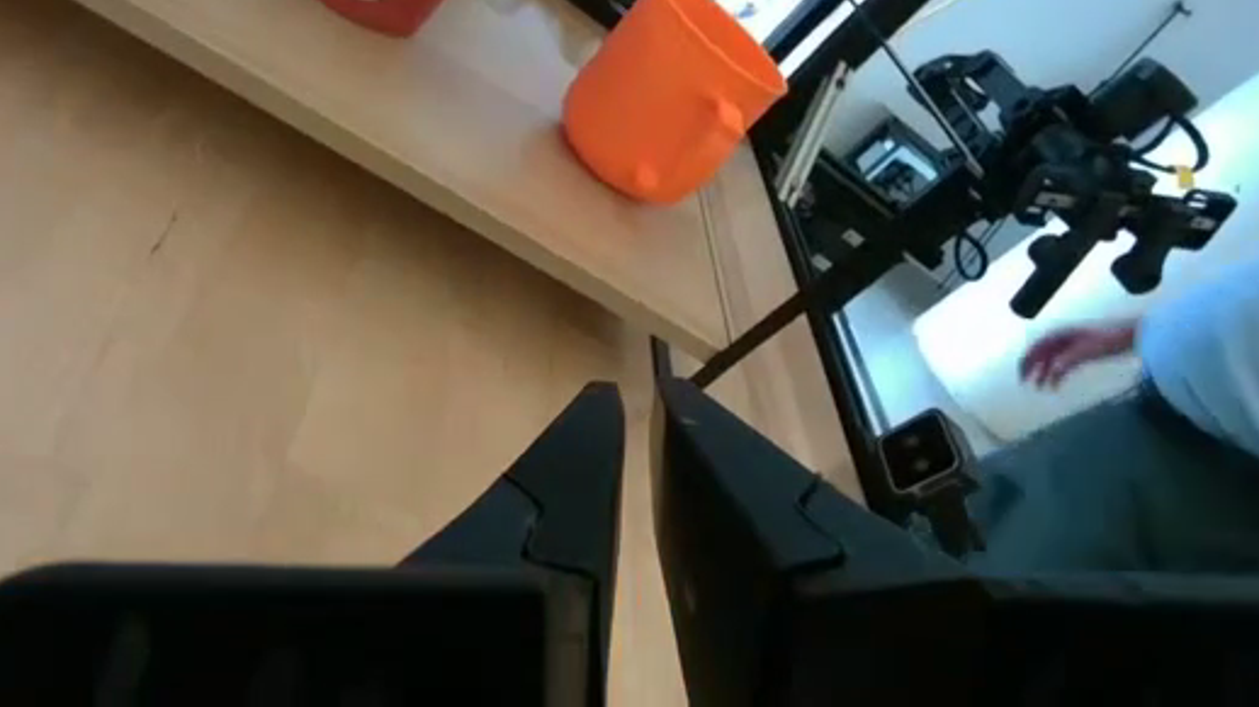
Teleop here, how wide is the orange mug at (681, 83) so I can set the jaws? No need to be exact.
Somewhere near 4 inches.

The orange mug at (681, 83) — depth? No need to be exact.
That's 15 inches.

